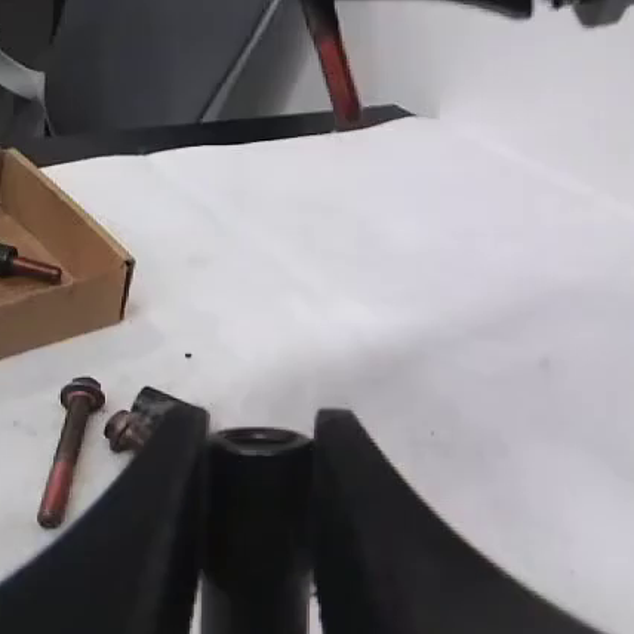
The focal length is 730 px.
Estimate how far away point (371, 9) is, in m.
0.867
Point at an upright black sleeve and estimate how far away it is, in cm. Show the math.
Position in the image: (257, 532)
Endpoints: (204, 538), (308, 541)
Size in pixels = √((308 - 204)² + (541 - 538)²) = 104 px
Real size ≈ 1.5 cm
Distance = focal length · real size / size in pixels = 730 · 1.5 / 104 = 10.5 cm
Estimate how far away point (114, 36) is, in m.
1.058
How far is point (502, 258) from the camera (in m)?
0.553
